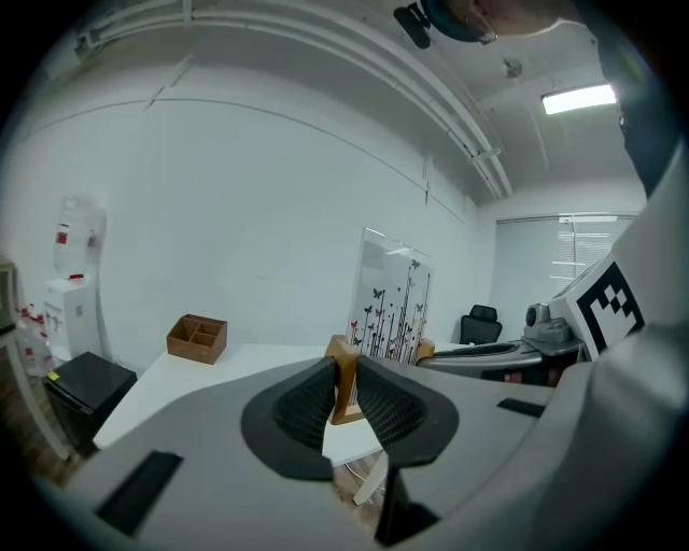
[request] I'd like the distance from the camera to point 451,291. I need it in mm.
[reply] 1666 millimeters
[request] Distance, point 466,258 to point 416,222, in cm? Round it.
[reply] 108 centimeters
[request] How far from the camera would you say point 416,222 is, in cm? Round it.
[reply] 133 centimeters
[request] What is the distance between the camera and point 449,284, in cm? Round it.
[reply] 164 centimeters
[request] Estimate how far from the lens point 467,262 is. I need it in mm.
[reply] 1829 millimeters
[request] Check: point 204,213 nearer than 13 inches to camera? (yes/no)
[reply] no
